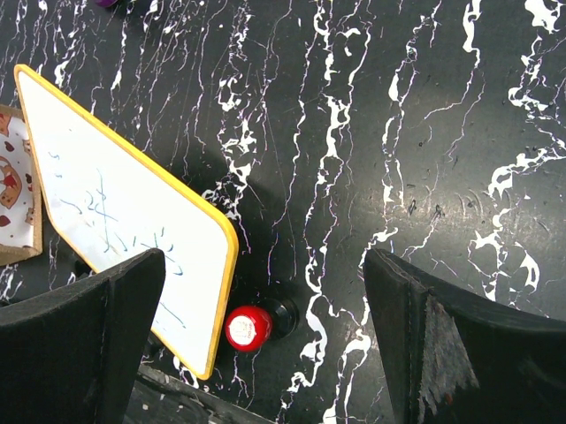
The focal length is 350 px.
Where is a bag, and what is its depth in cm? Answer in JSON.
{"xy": [20, 196], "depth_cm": 47.8}
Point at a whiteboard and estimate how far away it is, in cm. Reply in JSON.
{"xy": [115, 205], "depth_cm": 30.8}
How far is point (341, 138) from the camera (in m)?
0.34
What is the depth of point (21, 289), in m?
0.50
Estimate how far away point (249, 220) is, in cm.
37.0
